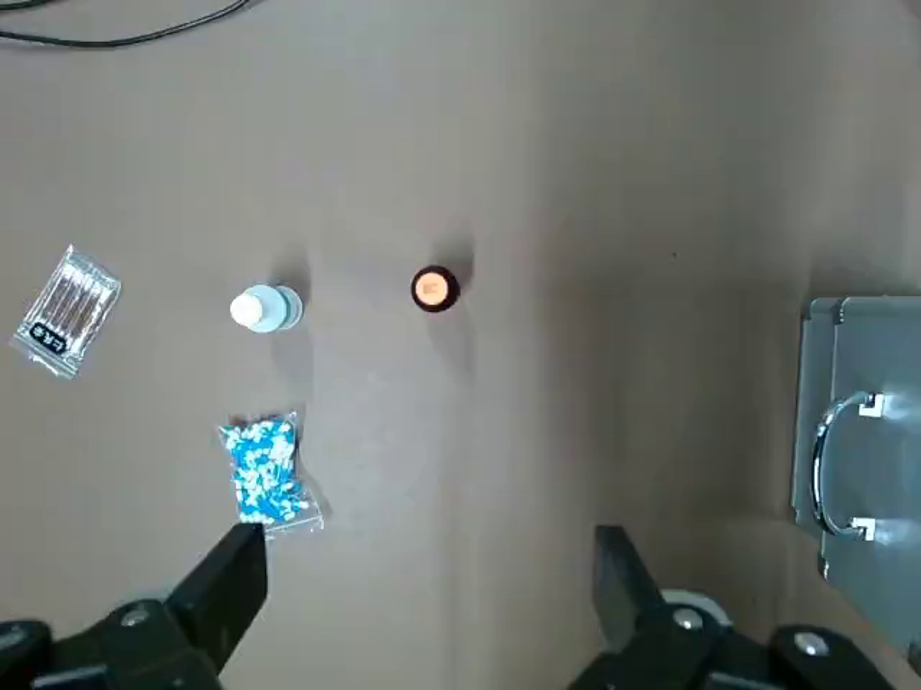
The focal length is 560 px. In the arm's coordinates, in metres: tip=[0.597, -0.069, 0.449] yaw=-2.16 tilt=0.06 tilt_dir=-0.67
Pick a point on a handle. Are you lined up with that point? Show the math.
Handle: at (861, 528)
Where the gripper would land: (460, 370)
Offset right in the image ≈ 0.312 m
Offset up in the image ≈ -0.104 m
Image right, in the arm's axes = (cos(yaw), sin(yaw)) = (cos(-2.16), sin(-2.16)) = (-0.556, -0.831)
Image up, in the arm's axes = (-sin(yaw), cos(yaw)) = (0.831, -0.556)
Move = offset right × image right + offset up × image up = 0.312 × (-0.556, -0.831) + (-0.104) × (0.831, -0.556) = (-0.260, -0.201) m
Target = tip + move = (0.597, -0.069) + (-0.260, -0.201) = (0.337, -0.270) m
Length of the move = √((-0.260)² + (-0.201)²) = 0.329 m
Lined up (within 0.02 m)? 0.329 ≥ 0.02, so no
